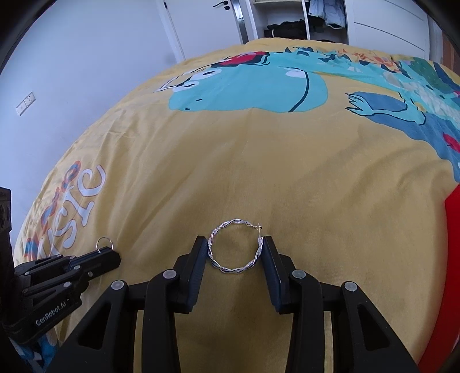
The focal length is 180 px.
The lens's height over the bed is 11.7 cm.
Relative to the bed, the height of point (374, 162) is 0.0 cm.
